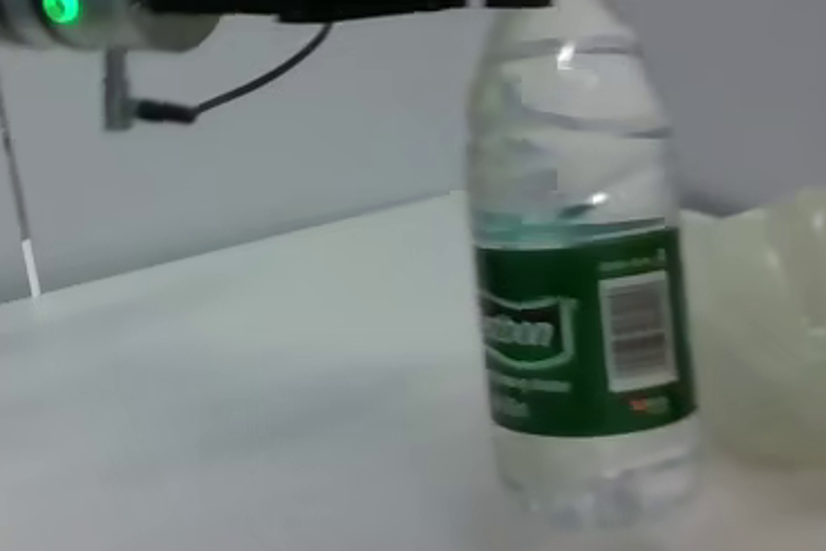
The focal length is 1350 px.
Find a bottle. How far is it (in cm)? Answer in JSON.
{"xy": [571, 166], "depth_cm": 37.4}
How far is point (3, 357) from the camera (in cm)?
77.9
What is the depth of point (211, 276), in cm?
87.1
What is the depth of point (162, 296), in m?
0.849
